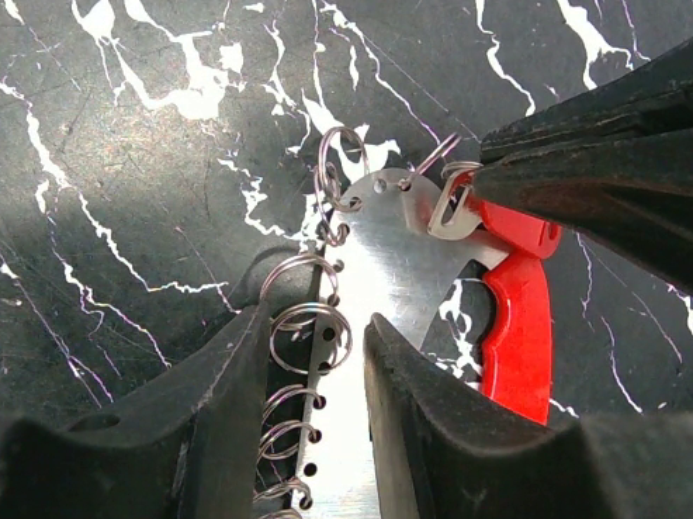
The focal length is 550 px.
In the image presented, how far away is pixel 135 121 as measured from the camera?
0.138 meters

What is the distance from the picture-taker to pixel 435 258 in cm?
17.2

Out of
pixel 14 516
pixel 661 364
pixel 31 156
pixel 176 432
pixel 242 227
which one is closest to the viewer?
pixel 14 516

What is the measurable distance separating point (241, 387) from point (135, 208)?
2.53 inches

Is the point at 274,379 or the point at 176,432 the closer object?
the point at 176,432

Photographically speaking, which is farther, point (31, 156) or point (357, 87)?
point (357, 87)

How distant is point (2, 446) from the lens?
32mm

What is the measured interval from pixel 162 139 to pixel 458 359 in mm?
113

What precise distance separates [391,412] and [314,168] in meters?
0.084

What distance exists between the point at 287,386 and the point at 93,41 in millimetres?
103

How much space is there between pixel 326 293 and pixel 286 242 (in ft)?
0.061

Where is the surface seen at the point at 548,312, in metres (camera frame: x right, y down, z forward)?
(0.067, 0.018, 0.187)

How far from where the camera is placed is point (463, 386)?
94mm

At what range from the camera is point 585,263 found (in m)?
0.200

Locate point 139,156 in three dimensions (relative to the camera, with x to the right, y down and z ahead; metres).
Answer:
(-0.053, -0.026, 0.139)

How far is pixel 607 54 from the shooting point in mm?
197

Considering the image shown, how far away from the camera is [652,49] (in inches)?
8.08

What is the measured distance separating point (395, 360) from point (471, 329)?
85mm

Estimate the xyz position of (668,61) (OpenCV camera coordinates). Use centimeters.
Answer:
(6.0, -3.7, 10.4)

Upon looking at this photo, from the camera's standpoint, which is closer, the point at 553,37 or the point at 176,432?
the point at 176,432

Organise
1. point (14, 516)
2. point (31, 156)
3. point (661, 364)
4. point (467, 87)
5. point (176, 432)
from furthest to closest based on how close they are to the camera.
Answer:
point (661, 364), point (467, 87), point (31, 156), point (176, 432), point (14, 516)

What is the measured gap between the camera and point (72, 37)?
0.430 feet

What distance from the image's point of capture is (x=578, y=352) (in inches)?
7.94
